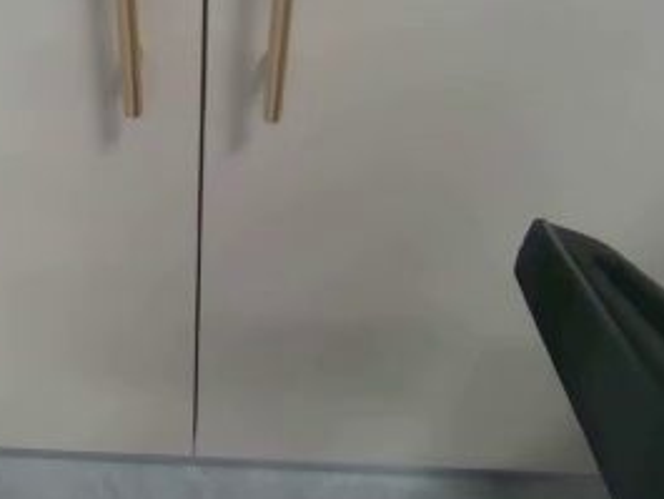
Work out which of the surface at x=86, y=111 and the surface at x=8, y=422 is closer to the camera. Reply in plain English.
=> The nearer to the camera, of the surface at x=86, y=111 and the surface at x=8, y=422, is the surface at x=86, y=111.
is the camera less than 1000 millimetres away from the surface at x=93, y=352
(yes/no)
=> yes
Tell me the distance from the camera to the surface at x=221, y=53. Reply in plain English.
=> From the viewpoint of this photo, the surface at x=221, y=53 is 458 millimetres away.
ok so the surface at x=161, y=11 and the surface at x=119, y=226, which one is further away from the camera in this shot
Reply in plain English.
=> Between the surface at x=161, y=11 and the surface at x=119, y=226, the more distant from the lens is the surface at x=119, y=226.
Tell me the distance from the camera to the surface at x=221, y=131. Reply in plain English.
=> The surface at x=221, y=131 lies at roughly 498 millimetres from the camera.
How far does the surface at x=221, y=131 sit from the surface at x=119, y=226? Reply in plain English.
=> The actual distance between the surface at x=119, y=226 and the surface at x=221, y=131 is close to 108 millimetres.
